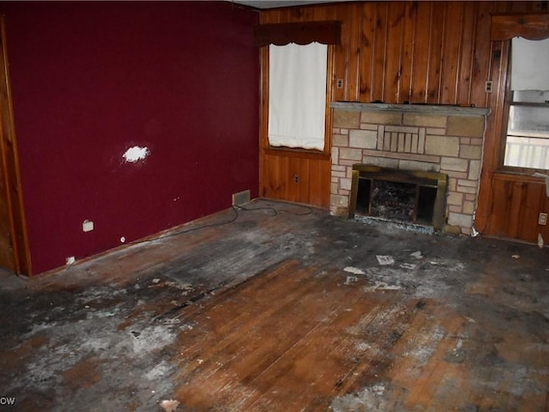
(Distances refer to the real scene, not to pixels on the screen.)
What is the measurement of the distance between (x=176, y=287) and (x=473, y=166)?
3243mm

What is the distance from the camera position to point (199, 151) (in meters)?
5.47

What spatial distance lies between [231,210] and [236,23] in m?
2.22

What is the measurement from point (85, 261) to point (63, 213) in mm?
491

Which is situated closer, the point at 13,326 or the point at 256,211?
the point at 13,326

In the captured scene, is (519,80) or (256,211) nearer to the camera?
(519,80)

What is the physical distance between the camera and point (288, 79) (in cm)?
606

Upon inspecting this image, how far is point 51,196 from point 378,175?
338cm

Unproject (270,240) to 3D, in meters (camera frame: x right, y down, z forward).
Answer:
(-0.04, 0.35, 4.96)

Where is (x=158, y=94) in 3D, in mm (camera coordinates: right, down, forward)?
(-1143, -1105, 4810)

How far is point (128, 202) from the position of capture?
471cm

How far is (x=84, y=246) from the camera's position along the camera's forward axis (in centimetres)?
436

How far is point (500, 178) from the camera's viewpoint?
4.98m

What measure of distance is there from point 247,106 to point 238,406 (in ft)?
14.1

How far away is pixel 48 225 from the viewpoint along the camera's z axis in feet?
13.3

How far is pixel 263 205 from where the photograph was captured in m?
6.32

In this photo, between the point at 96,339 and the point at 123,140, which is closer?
the point at 96,339

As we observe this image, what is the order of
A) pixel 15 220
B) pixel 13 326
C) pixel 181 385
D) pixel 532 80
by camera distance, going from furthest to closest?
1. pixel 532 80
2. pixel 15 220
3. pixel 13 326
4. pixel 181 385

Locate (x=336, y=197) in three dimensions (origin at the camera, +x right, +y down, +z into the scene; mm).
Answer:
(748, -105, 5921)

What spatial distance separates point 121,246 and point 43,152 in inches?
47.1

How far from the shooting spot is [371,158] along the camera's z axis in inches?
221

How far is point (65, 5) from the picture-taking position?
3.85 meters

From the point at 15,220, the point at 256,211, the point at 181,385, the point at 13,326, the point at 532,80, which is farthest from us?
the point at 256,211
